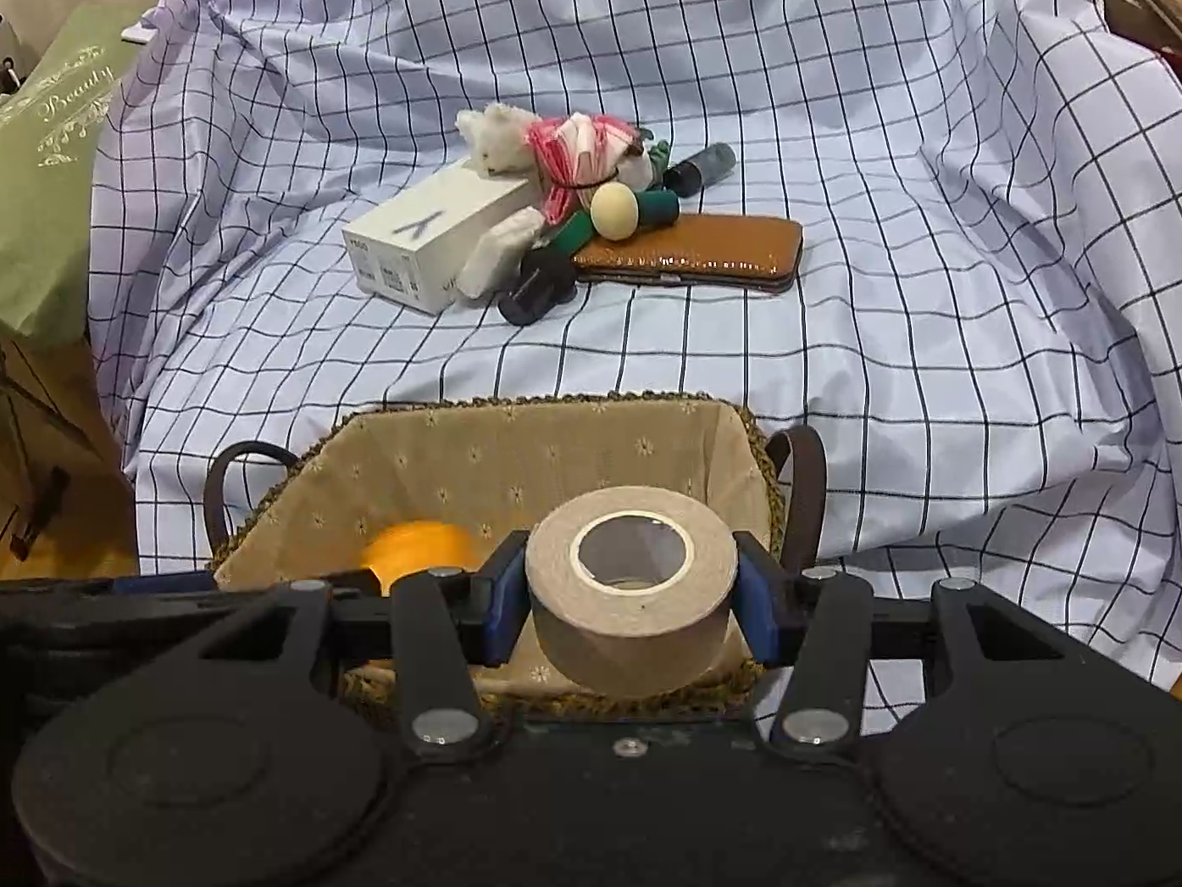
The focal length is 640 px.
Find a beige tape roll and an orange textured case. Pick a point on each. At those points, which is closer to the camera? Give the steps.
Beige tape roll: at (629, 568), depth ≈ 12.9 cm
Orange textured case: at (751, 251), depth ≈ 40.1 cm
Compare the depths: 12.9 < 40.1
Answer: beige tape roll
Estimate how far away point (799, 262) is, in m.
0.409
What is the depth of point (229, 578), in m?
0.226
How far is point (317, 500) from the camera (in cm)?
30.1
